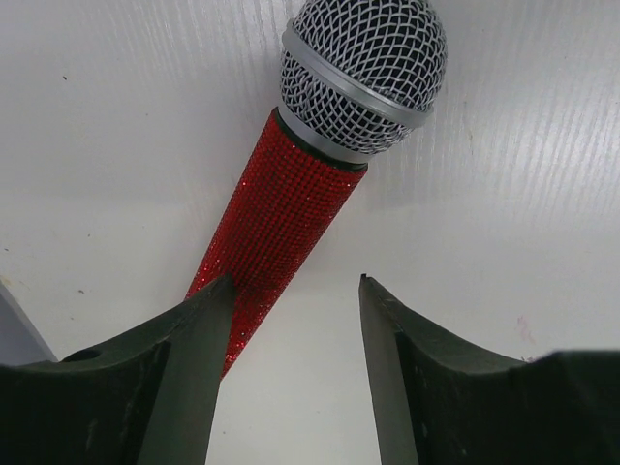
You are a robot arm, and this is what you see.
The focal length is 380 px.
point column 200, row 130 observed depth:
16.2 cm
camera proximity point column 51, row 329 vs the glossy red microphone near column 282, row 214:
the glossy red microphone near column 282, row 214
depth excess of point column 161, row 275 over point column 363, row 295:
7.2 cm
